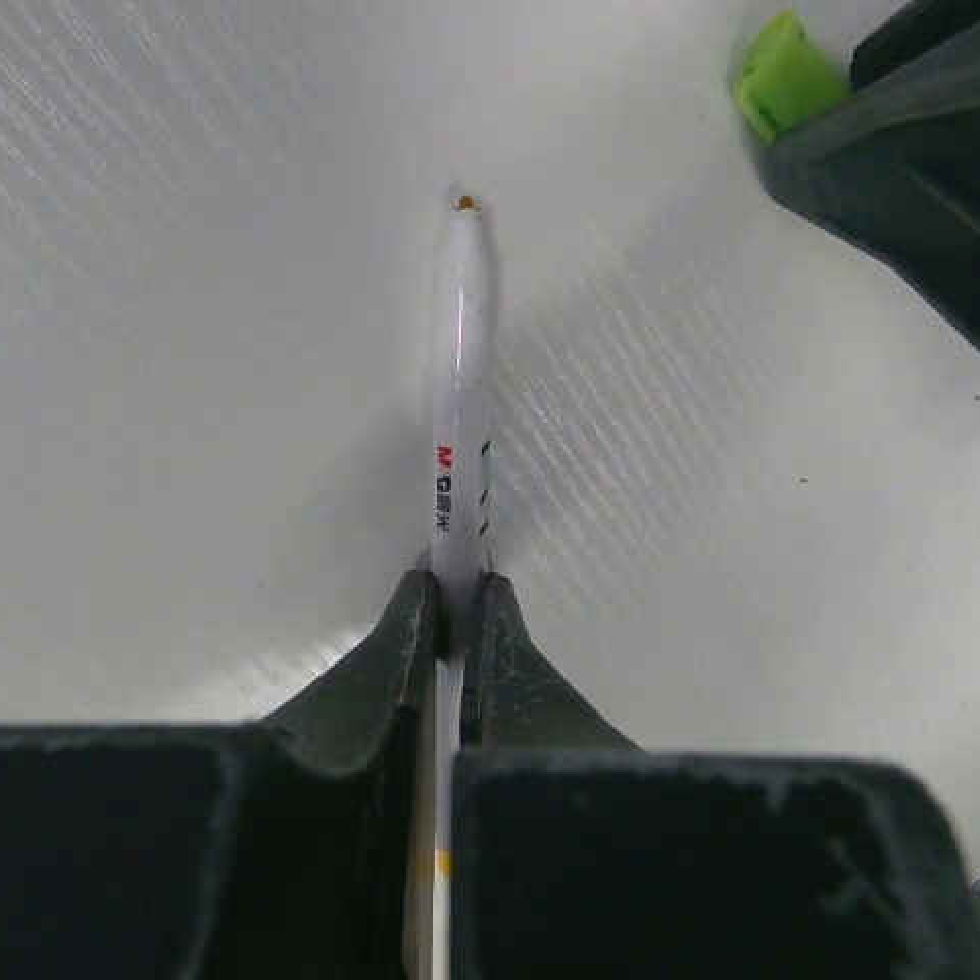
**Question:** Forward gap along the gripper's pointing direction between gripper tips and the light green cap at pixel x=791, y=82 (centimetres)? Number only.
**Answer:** 5.6

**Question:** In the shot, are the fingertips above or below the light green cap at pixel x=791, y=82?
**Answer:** Below

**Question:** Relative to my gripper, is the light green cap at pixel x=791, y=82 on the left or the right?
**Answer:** right

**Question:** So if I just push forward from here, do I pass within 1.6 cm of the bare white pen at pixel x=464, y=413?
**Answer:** Nope

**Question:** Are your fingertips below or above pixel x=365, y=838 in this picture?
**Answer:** Above

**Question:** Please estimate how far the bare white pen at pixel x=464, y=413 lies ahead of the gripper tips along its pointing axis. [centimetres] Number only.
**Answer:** 1.5

